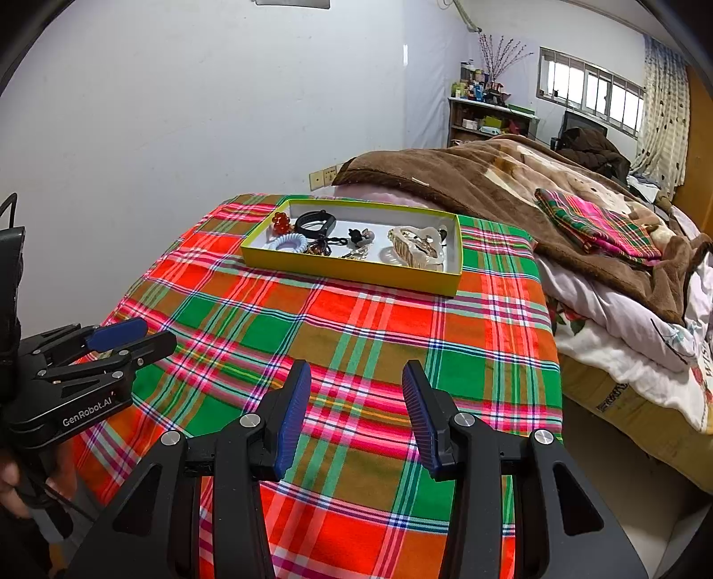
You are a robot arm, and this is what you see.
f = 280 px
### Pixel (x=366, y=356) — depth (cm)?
24.6 centimeters

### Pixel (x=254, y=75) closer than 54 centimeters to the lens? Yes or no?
no

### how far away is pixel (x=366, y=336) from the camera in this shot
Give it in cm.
26.1 centimeters

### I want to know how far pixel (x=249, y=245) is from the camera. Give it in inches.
13.8 inches

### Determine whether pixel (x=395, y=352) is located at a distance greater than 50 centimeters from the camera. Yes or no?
no

